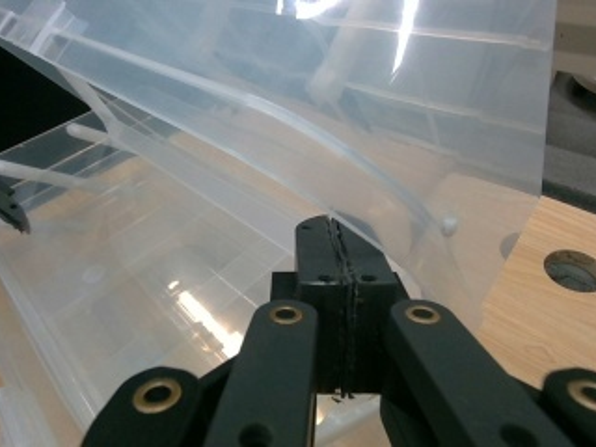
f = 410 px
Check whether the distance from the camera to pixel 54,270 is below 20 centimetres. no
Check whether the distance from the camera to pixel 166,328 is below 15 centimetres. no
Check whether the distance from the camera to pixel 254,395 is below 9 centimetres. yes
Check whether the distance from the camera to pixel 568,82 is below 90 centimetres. no
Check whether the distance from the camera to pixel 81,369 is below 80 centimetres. yes
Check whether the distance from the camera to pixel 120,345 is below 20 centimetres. no
